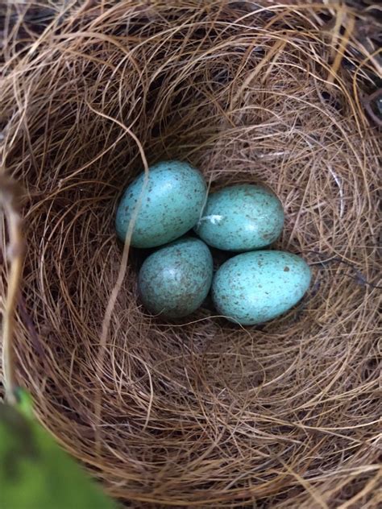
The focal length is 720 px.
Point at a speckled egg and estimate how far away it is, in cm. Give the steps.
Location: (259, 286)
Edge pixels: (213, 300), (309, 270)
Size in pixels = sqrt((309 - 213)**2 + (300 - 270)**2) = 101 px
Actual size ~ 2.8 cm
Depth = focal length * actual size / size in pixels = 720 * 2.8 / 101 = 20.0 cm
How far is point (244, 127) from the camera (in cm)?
21.5
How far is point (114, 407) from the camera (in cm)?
18.6
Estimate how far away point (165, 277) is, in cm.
20.0
